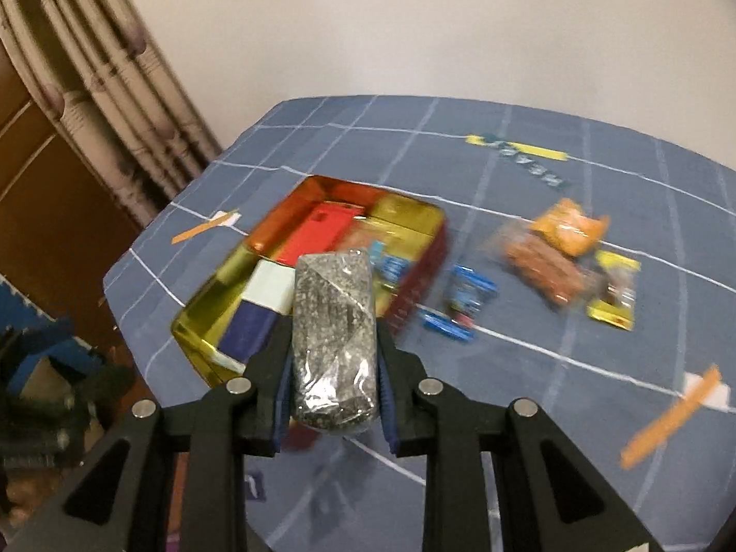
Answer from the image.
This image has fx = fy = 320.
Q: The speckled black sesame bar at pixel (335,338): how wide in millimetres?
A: ~27 mm
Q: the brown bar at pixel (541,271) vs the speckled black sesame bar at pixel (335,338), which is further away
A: the brown bar
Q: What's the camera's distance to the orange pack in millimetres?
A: ~222 mm
